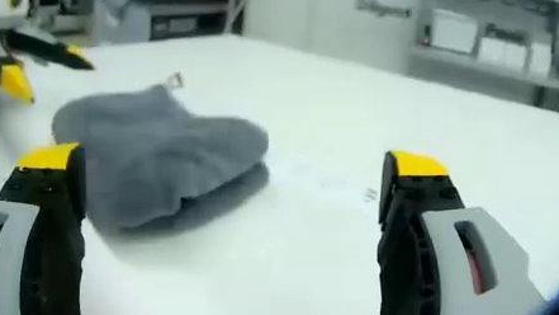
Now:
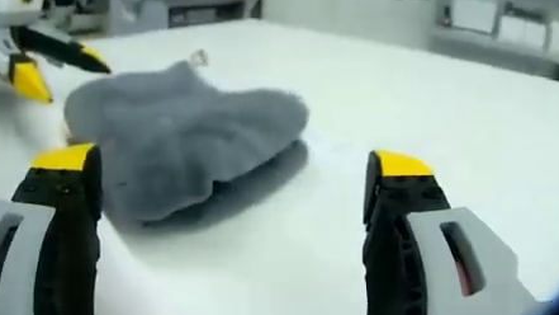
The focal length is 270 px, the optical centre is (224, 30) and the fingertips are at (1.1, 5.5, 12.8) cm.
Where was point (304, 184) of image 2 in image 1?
[265, 202]
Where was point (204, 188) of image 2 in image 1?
[175, 202]
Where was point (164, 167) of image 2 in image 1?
[141, 181]
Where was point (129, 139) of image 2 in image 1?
[112, 156]
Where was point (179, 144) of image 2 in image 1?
[154, 163]
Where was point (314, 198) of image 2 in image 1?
[274, 215]
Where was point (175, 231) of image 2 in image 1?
[150, 237]
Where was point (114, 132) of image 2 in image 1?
[99, 150]
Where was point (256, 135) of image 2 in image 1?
[220, 158]
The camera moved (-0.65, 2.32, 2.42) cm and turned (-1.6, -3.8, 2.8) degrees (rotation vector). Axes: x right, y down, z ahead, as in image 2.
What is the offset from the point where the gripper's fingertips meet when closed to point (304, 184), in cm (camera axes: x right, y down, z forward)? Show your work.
Same point in image 1: (265, 202)
Lens distortion: too large to triangulate
Depth: about 19.4 cm
Right of the camera: about 6.8 cm
Down from the camera: about 13.1 cm
From the fingertips = (right, down, depth) - fingertips = (6.8, 13.1, 19.4) - (1.1, 5.5, 12.8) = (5.7, 7.6, 6.6) cm
If I closed now, would that point be between the fingertips? no
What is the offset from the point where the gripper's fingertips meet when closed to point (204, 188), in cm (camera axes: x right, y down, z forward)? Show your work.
Same point in image 1: (175, 202)
Lens distortion: too large to triangulate
Depth: about 13.5 cm
Right of the camera: about -1.1 cm
Down from the camera: about 9.0 cm
From the fingertips = (right, down, depth) - fingertips = (-1.1, 9.0, 13.5) - (1.1, 5.5, 12.8) = (-2.2, 3.5, 0.7) cm
If I closed now, would that point be between the fingertips? no
